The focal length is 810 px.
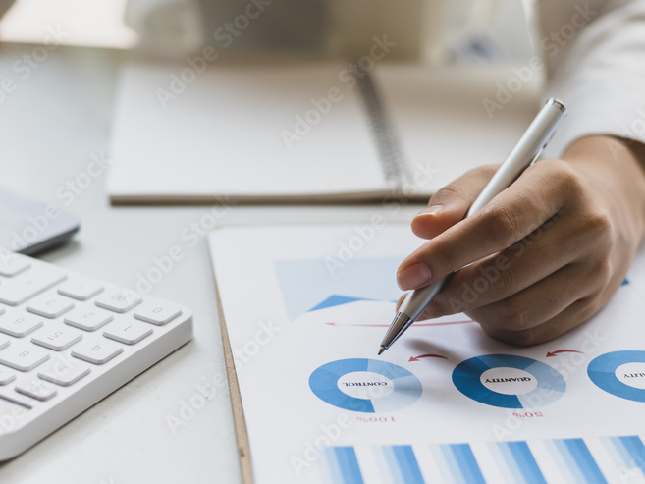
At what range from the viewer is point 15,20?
2393 millimetres

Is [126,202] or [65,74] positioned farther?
[65,74]

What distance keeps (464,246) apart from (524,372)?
0.08m

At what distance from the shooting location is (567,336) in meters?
0.49

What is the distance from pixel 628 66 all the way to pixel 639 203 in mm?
188

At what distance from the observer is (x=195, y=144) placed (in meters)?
0.71

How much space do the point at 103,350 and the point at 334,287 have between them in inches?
6.4

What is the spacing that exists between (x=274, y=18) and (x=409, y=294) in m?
0.66

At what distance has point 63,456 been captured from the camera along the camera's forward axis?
374 millimetres

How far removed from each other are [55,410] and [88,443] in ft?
0.07

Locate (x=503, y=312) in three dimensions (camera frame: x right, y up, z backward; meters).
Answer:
(0.10, -0.04, -0.46)

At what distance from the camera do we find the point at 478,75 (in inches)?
35.4

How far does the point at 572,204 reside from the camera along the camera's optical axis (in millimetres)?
476

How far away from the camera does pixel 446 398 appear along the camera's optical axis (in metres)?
0.43

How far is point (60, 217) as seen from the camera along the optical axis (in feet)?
1.86

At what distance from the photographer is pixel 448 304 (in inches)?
18.2

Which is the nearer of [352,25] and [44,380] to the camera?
[44,380]

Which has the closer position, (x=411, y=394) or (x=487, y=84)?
(x=411, y=394)

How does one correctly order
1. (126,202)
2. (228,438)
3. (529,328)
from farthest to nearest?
(126,202) → (529,328) → (228,438)

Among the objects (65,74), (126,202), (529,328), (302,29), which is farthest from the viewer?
(302,29)

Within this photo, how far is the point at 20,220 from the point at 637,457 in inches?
16.5

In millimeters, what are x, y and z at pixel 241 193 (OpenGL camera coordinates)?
(-64, 38, -639)

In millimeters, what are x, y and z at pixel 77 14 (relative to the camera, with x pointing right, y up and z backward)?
(-779, 723, -2518)
